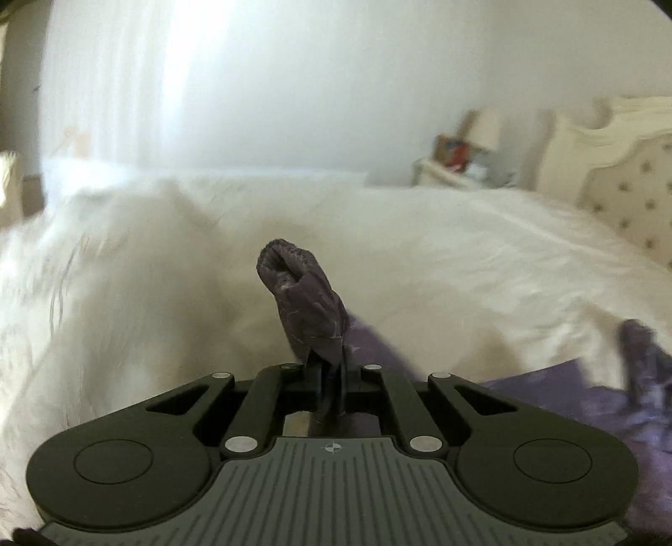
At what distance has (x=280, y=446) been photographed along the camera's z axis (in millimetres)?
60

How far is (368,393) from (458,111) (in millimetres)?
1842

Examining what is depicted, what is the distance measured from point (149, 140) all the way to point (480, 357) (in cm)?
121.1

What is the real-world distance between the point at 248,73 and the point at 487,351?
3.840 ft

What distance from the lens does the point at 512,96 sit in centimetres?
131.5

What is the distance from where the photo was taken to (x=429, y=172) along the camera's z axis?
4.703ft

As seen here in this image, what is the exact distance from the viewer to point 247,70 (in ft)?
3.094

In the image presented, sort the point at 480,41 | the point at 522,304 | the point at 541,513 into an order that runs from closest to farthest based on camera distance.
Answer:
the point at 541,513, the point at 522,304, the point at 480,41

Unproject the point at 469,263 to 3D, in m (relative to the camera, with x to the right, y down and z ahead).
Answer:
(0.206, -0.027, 0.447)

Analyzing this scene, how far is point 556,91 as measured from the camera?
1090mm

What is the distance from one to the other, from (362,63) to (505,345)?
128.9cm

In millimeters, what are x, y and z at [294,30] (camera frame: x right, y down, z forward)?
(-150, -958, 914)

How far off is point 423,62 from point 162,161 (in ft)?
4.153

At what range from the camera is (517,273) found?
470mm

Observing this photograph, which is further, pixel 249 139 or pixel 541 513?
pixel 249 139

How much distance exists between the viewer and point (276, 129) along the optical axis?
114.3 cm

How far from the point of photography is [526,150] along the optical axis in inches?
53.61

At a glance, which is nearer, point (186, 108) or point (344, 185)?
point (344, 185)

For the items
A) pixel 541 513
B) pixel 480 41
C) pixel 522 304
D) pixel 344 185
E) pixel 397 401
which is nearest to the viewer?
pixel 541 513

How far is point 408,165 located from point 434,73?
1.732 ft

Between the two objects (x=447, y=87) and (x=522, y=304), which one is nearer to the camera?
(x=522, y=304)

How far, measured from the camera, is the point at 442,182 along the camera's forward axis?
1.363 metres

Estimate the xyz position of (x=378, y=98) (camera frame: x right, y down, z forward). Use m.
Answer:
(0.205, -0.835, 1.253)
